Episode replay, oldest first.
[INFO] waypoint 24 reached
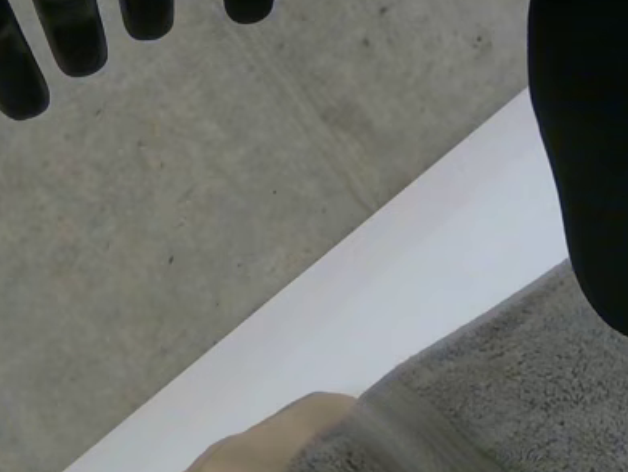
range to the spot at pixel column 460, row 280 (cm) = 41.6
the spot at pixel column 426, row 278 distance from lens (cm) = 45.4
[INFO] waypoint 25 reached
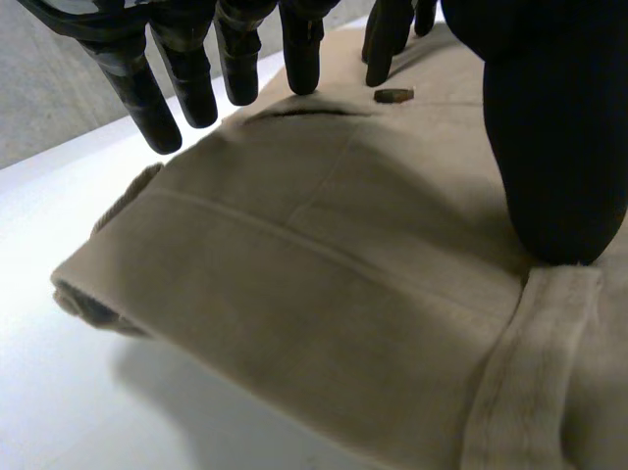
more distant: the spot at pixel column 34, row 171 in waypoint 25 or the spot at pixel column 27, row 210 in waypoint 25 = spot at pixel column 34, row 171 in waypoint 25
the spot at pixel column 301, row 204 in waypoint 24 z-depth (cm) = 68.2
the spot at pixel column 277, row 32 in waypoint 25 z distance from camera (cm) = 69.3
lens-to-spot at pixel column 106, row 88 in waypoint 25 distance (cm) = 55.6
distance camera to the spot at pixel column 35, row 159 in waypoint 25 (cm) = 49.7
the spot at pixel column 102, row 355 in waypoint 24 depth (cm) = 63.1
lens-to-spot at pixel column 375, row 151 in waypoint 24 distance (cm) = 70.2
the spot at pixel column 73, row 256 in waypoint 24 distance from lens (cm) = 61.7
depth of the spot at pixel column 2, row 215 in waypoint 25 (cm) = 32.4
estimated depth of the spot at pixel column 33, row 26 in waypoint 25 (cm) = 48.6
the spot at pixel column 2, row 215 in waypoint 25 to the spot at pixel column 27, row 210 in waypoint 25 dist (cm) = 2.8
